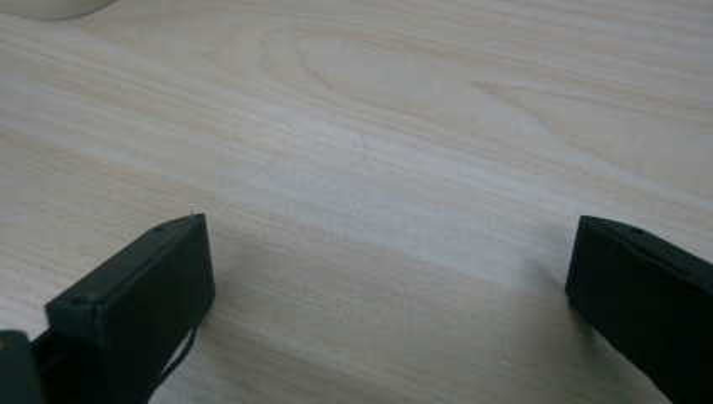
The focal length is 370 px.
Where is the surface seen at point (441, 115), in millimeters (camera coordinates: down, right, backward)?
(-35, 34, -147)

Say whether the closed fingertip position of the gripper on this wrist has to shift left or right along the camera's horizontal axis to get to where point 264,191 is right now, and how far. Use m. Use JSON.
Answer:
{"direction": "left", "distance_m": 0.042}

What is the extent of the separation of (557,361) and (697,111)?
0.121 m

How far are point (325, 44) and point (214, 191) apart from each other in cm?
8.6

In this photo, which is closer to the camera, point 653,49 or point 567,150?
point 567,150

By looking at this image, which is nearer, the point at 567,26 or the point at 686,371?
the point at 686,371

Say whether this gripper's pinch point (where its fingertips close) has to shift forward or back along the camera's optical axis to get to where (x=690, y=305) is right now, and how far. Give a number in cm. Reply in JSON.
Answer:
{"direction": "back", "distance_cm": 5.1}

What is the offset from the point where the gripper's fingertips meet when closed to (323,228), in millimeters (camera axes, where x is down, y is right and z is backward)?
(2, -20, -12)

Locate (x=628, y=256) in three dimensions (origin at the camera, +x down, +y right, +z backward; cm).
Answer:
(1.1, 5.3, -7.1)

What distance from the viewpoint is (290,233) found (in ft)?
0.407

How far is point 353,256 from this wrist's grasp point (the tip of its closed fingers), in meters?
0.017

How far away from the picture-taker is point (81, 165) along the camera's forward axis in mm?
139

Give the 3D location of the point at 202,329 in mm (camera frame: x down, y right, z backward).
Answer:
(33, -40, -94)

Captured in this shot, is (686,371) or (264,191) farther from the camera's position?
(264,191)

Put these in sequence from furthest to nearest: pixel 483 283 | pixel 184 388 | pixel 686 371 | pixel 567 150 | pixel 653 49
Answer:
pixel 653 49
pixel 567 150
pixel 483 283
pixel 184 388
pixel 686 371

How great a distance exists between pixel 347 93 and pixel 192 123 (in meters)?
0.064

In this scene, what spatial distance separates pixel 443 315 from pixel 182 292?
7.3 centimetres

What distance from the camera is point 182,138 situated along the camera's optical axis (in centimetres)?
14.3

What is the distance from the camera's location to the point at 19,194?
5.25 inches

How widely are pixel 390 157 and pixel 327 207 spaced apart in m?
0.031

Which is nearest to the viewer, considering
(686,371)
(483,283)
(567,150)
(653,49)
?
(686,371)

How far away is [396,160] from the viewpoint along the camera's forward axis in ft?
0.448

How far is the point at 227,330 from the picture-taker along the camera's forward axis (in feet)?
0.349

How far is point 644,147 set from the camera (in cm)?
13.8

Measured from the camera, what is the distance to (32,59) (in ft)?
0.546

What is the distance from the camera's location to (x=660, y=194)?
12.9cm
